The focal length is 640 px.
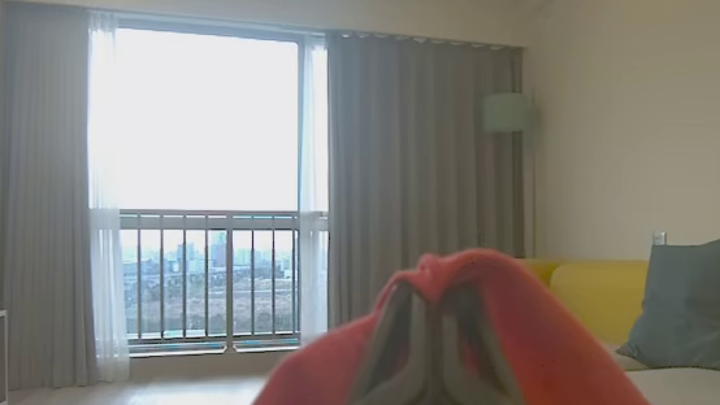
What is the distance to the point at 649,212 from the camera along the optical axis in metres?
2.667

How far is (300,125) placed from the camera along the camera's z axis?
376.1 cm

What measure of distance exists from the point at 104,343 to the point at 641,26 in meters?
2.983

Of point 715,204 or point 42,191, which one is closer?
point 715,204

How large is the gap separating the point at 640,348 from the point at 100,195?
2.664 metres

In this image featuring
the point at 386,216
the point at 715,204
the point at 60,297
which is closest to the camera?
the point at 715,204

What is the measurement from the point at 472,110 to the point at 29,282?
248.3cm

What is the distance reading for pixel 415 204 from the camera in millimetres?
3724

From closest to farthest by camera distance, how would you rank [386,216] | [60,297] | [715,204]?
[715,204] < [60,297] < [386,216]

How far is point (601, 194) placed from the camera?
3.061 meters

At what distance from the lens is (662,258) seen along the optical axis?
6.537 feet

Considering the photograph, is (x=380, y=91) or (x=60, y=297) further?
(x=380, y=91)

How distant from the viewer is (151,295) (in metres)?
3.562

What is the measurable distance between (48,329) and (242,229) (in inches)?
40.92

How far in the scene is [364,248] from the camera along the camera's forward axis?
3654mm

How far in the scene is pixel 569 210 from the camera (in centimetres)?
335.6

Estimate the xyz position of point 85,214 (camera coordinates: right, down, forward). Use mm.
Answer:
(-1328, 65, 3324)

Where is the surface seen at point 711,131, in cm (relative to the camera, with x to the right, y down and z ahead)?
(133.9, -27.5, 229.6)

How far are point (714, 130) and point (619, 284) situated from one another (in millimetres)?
695

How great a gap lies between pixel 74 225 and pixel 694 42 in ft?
9.663

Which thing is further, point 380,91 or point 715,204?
point 380,91

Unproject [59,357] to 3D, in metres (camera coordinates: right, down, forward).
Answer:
(-1.429, 0.749, 3.247)

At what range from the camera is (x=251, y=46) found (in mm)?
3741
